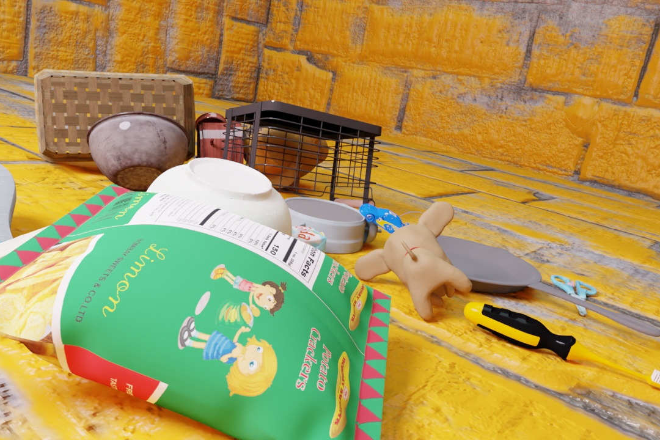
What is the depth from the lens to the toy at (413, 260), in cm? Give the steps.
Opposite edges: (356, 275), (452, 206)
Real size across the view ≈ 12.6 cm
Size in the image = √((452 − 356)² + (275 − 206)²) = 118 px
Focal length ≈ 560 px
Distance from the camera = focal length × real size / size in the image = 560 × 12.6 / 118 = 59.8 cm
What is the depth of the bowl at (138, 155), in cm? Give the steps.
Opposite edges: (88, 144), (189, 144)
Real size across the view ≈ 14.9 cm
Size in the image = 189 − 88 = 101 px
Distance from the camera = focal length × real size / size in the image = 560 × 14.9 / 101 = 82.6 cm
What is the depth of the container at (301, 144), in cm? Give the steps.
Opposite edges: (224, 134), (373, 164)
Real size across the view ≈ 23.7 cm
Size in the image = √((373 − 224)² + (164 − 134)²) = 152 px
Distance from the camera = focal length × real size / size in the image = 560 × 23.7 / 152 = 87.3 cm
